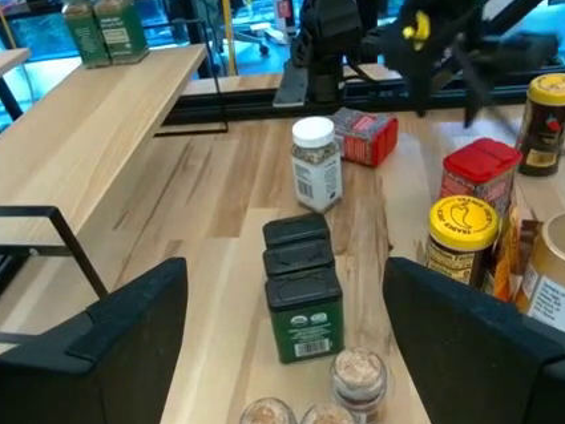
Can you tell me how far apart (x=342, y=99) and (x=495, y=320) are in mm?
660

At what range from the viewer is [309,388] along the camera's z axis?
36.1 centimetres

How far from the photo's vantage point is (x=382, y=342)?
1.271 feet

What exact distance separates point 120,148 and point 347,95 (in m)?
0.414

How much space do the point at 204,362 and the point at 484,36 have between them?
1.302 ft

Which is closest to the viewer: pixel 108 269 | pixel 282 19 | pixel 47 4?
pixel 108 269

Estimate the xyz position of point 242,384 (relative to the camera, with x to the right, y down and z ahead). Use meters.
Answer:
(-0.035, 0.149, 0.369)

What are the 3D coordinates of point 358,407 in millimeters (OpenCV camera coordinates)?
(53, 139, 313)

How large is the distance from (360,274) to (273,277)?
0.431 ft

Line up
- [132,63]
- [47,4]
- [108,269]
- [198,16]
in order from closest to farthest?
[108,269]
[132,63]
[47,4]
[198,16]

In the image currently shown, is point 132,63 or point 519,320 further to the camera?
point 132,63

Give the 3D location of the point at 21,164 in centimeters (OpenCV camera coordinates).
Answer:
(-26.6, -4.9, 41.3)

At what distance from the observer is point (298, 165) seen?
0.488 m

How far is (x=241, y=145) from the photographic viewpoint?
0.666m

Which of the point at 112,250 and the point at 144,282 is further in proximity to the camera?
the point at 112,250

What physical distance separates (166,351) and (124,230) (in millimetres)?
498

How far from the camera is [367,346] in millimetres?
386

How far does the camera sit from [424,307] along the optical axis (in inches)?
3.46

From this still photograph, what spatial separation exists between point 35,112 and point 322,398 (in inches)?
18.17

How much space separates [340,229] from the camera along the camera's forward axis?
1.639 ft

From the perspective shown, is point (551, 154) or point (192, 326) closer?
point (192, 326)

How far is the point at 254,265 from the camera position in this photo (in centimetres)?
47.3

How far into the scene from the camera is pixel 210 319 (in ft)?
1.394
